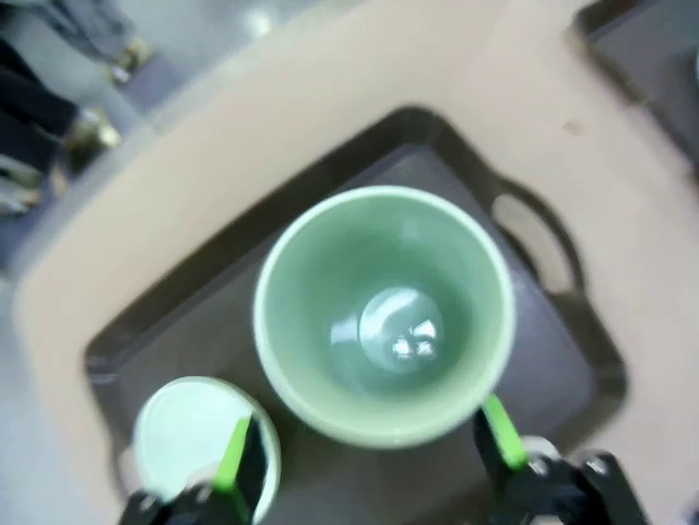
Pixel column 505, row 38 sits 31.7 cm from the camera.
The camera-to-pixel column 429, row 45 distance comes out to 32.8 cm.
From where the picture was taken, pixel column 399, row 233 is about 16.4 cm away.
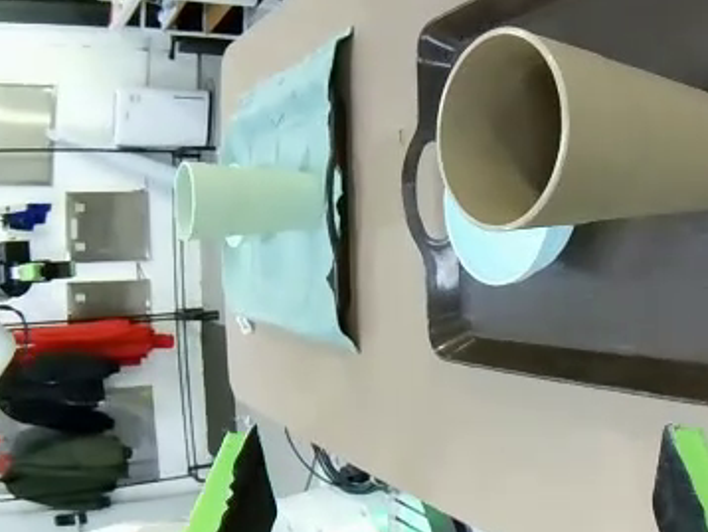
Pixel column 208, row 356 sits 448.2 cm from the camera.
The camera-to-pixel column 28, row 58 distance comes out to 413.8 cm.
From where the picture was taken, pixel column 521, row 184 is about 34.3 cm away.
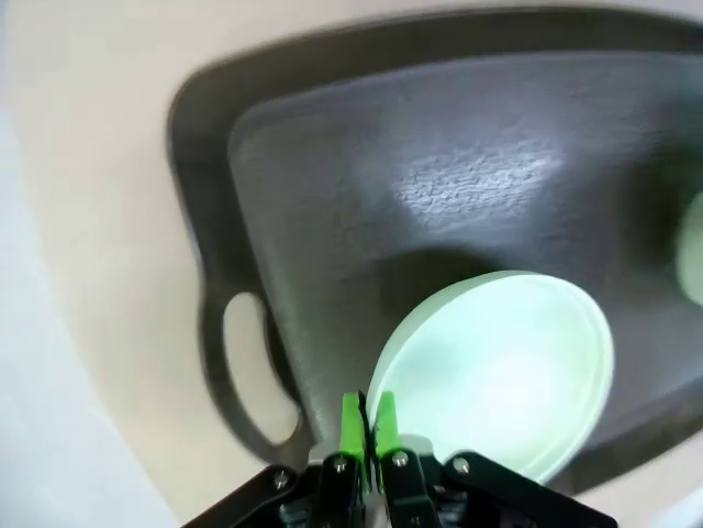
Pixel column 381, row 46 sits 14.9 cm from the camera.
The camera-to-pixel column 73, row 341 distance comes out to 20.6 cm.
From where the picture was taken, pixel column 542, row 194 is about 17.6 cm away.
